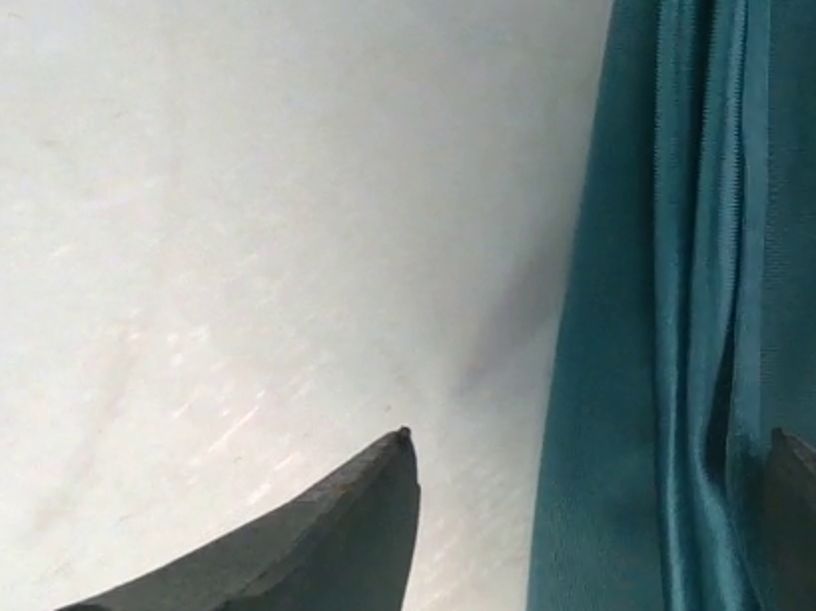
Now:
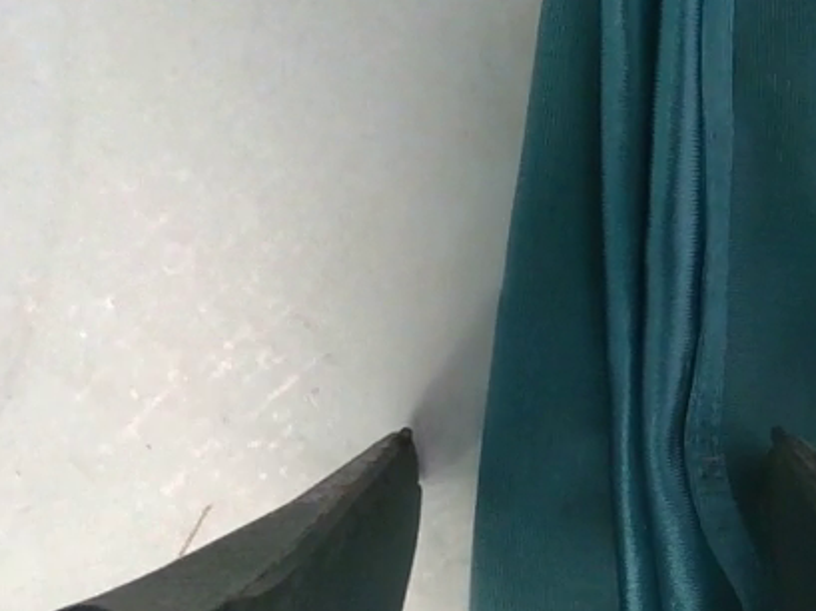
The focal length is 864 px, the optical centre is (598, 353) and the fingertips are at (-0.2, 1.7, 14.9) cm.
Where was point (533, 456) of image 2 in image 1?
[588, 466]
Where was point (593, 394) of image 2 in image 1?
[642, 412]
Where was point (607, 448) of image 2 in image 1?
[654, 460]
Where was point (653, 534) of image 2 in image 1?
[696, 538]
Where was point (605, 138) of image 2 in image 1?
[658, 186]
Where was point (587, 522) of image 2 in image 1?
[635, 526]
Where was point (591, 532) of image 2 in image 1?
[639, 535]
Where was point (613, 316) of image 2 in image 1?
[662, 343]
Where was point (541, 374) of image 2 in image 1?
[596, 392]
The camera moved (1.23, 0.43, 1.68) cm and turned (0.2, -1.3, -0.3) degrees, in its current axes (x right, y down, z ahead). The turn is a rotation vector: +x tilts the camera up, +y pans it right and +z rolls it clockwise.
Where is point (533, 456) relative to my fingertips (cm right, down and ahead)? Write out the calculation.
Match in image 1: (588, 466)
Lens distortion: small
Without the rotation = (588, 466) rotated by (-0.2, 1.3, 0.3) degrees = (607, 469)
Shift in x = 607 − 533 = 74 px
Pixels from centre = 607 − 598 = 9 px
Depth = (focal length × move right − pixels from centre × move ahead) / shift = (864 × 1.23 − 9 × 1.68) / 74 = (1062.72 − 15.12) / 74 = 1047.6 / 74 = 14.2 cm
Right of the camera = (x − centre x) × depth / focal length = (533 − 598) × 14.2 / 864 = -1.1 cm
Down from the camera = (y − centre y) × depth / focal length = (456 − 353) × 14.2 / 864 = 1.7 cm
Offset = (right, down, depth) − fingertips = (-1.1, 1.7, 14.2) − (-0.2, 1.7, 14.9) = (-0.9, 0.0, -0.7) cm
Between the fingers? yes
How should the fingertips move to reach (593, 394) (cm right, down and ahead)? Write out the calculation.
Match in image 1: (642, 412)
Lens distortion: small
Without the rotation = (642, 412) rotated by (-0.2, 1.3, 0.3) degrees = (661, 415)
Shift in x = 661 − 593 = 68 px
Pixels from centre = 661 − 598 = 63 px
Depth = (focal length × move right − pixels from centre × move ahead) / shift = (864 × 1.23 − 63 × 1.68) / 68 = (1062.72 − 105.84) / 68 = 956.88 / 68 = 14.1 cm
Right of the camera = (x − centre x) × depth / focal length = (593 − 598) × 14.1 / 864 = -0.1 cm
Down from the camera = (y − centre y) × depth / focal length = (394 − 353) × 14.1 / 864 = 0.7 cm
Offset = (right, down, depth) − fingertips = (-0.1, 0.7, 14.1) − (-0.2, 1.7, 14.9) = (0.1, -1.0, -0.8) cm
Between the fingers? maybe
